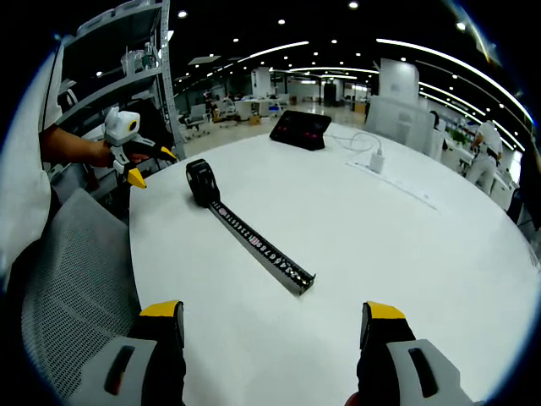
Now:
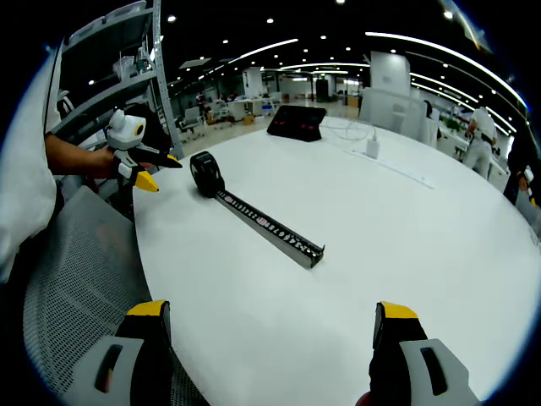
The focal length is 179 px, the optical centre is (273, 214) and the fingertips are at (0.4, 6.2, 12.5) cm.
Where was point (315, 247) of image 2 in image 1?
[305, 274]
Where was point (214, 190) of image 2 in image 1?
[208, 201]
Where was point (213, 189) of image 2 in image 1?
[208, 199]
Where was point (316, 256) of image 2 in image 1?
[306, 284]
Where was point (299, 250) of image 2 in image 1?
[289, 277]
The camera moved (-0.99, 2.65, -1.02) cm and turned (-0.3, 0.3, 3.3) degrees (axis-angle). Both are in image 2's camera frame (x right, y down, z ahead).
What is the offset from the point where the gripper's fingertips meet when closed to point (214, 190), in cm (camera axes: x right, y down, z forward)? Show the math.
Match in image 1: (208, 201)
Lens distortion: small
Corrected for the turn = (208, 201) rotated by (0.3, -0.3, -3.3) degrees = (206, 204)
Disparity in y = 204 - 190 = 14 px
Pixels from centre = 204 - 214 = -10 px
Depth = (focal length * move down - pixels from centre * move ahead) / disparity = (179 * 2.65 - (-10) * (-1.02)) / 14 = (474.35 - 10.2) / 14 = 464.15 / 14 = 33.2 cm
Right of the camera: about -11.4 cm
Down from the camera: about -4.6 cm
Offset = (right, down, depth) - fingertips = (-11.4, -4.6, 33.2) - (0.4, 6.2, 12.5) = (-11.8, -10.8, 20.7) cm
If I closed now, would that point be between the fingertips? no
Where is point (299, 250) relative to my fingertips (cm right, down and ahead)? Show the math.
Match in image 1: (289, 277)
Lens distortion: small
Corrected for the turn = (289, 277) rotated by (0.3, -0.3, -3.3) degrees = (292, 275)
Disparity in y = 275 - 250 = 25 px
Pixels from centre = 275 - 214 = 61 px
Depth = (focal length * move down - pixels from centre * move ahead) / disparity = (179 * 2.65 - 61 * (-1.02)) / 25 = (474.35 - (-62.22)) / 25 = 536.57 / 25 = 21.5 cm
Right of the camera = (x - centre x) * depth / focal length = (299 - 273) * 21.5 / 179 = 3.1 cm
Down from the camera = (y - centre y) * depth / focal length = (250 - 214) * 21.5 / 179 = 4.3 cm
Offset = (right, down, depth) - fingertips = (3.1, 4.3, 21.5) - (0.4, 6.2, 12.5) = (2.7, -1.9, 9.0) cm
If I closed now, would that point be between the fingertips? no
